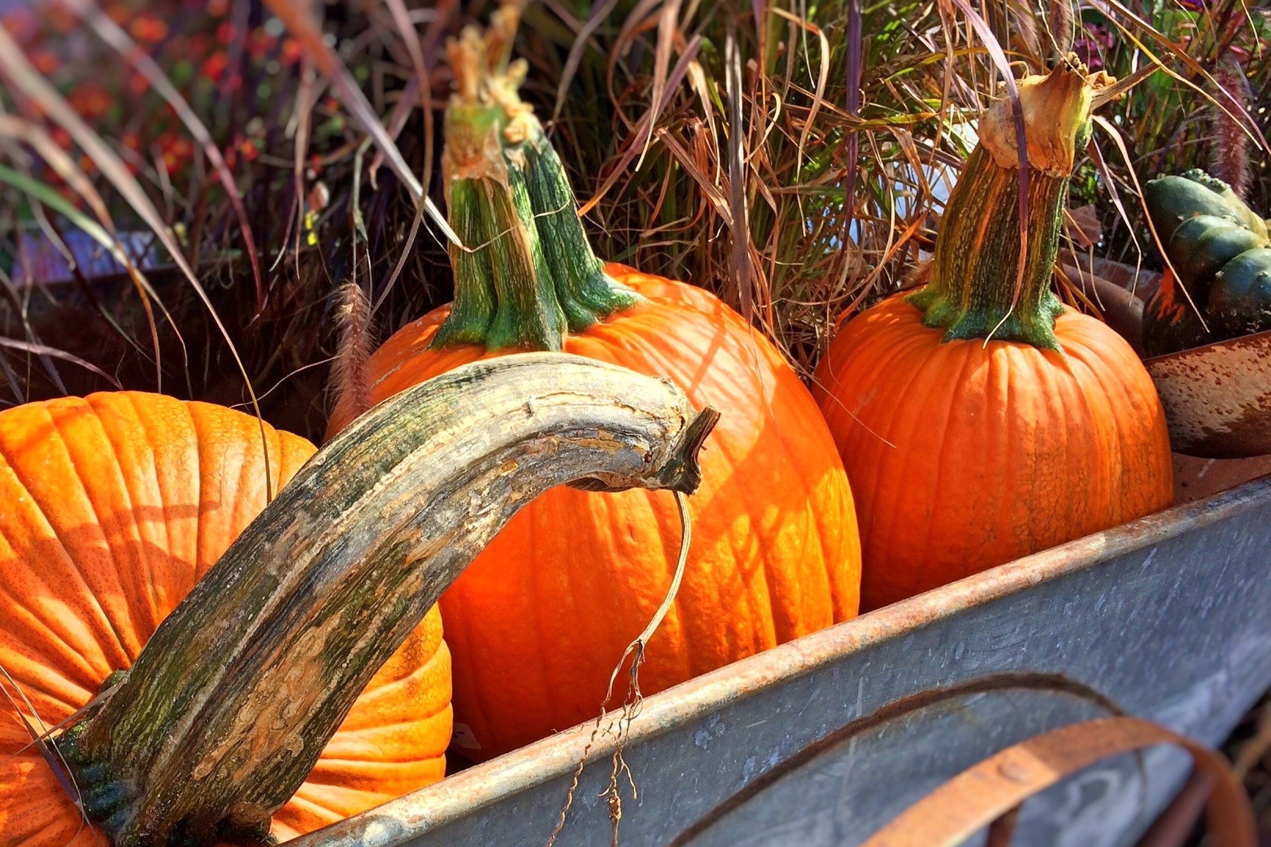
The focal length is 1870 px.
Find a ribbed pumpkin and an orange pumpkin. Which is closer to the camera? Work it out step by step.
Ribbed pumpkin: at (612, 540), depth ≈ 91.0 cm
Orange pumpkin: at (995, 380), depth ≈ 103.2 cm
Comparison: 91.0 < 103.2
Answer: ribbed pumpkin
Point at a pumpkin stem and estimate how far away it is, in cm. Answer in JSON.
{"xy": [349, 587], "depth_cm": 72.0}
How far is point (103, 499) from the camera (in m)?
0.832
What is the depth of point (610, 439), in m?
0.777
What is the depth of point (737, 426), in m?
0.942
